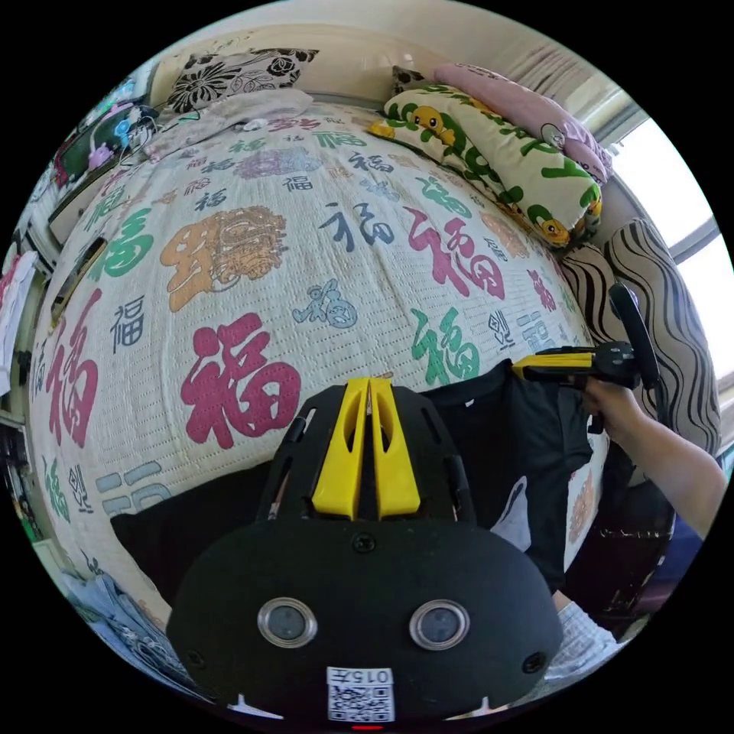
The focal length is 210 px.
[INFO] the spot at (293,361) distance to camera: 10.1 in.
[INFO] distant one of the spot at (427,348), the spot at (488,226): The spot at (488,226).
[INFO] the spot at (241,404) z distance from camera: 8.8 in.
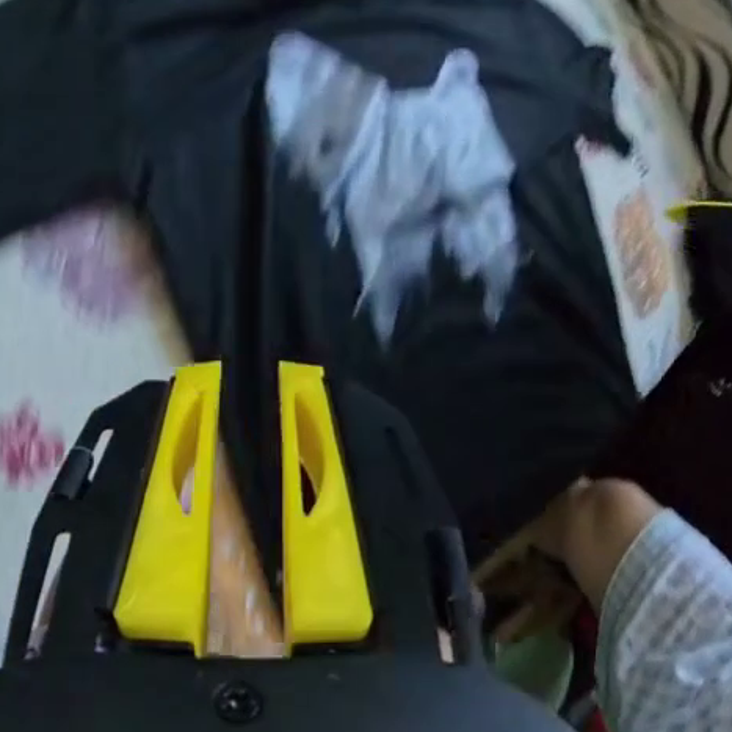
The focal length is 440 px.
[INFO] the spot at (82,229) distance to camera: 11.4 in.
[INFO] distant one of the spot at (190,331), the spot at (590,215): The spot at (590,215).
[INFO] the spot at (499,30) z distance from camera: 20.0 in.
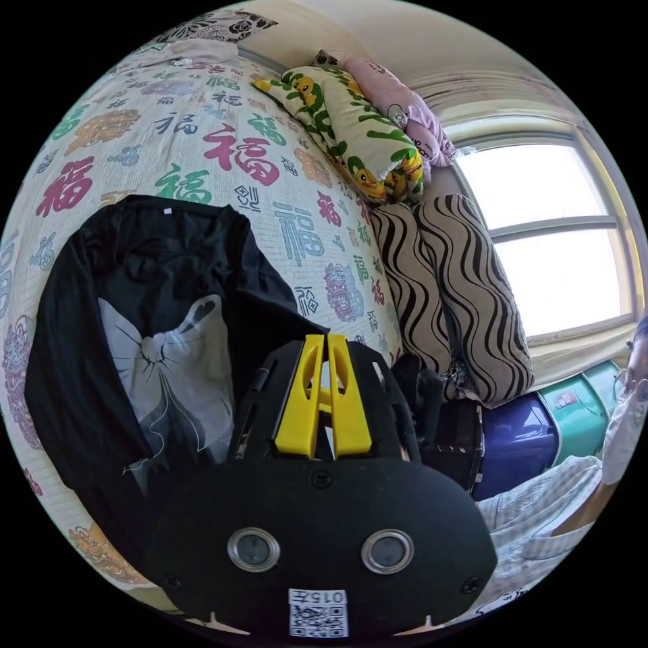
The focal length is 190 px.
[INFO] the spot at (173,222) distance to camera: 9.2 in.
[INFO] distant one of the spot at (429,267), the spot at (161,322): The spot at (429,267).
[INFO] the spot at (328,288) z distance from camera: 22.5 in.
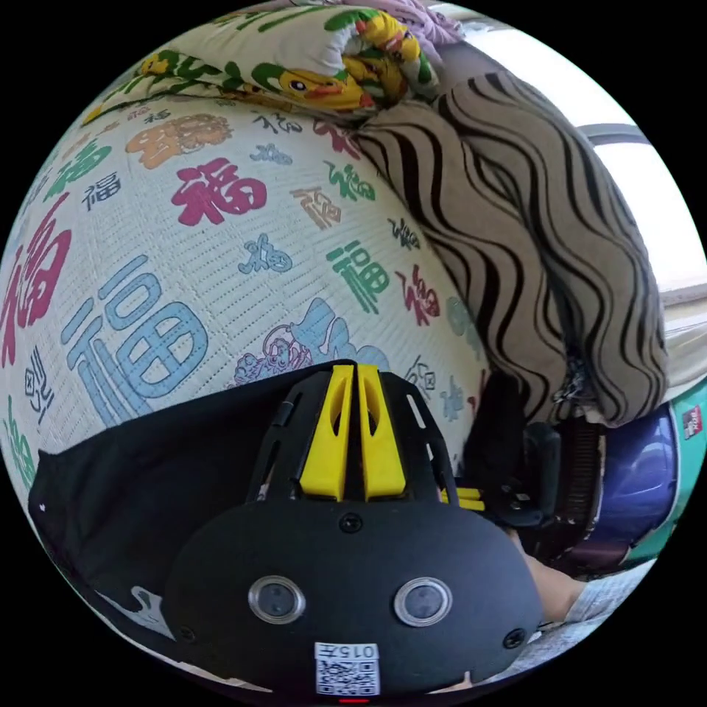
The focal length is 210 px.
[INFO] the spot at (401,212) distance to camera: 17.6 in.
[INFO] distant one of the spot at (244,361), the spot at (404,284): The spot at (404,284).
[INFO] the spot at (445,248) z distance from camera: 18.7 in.
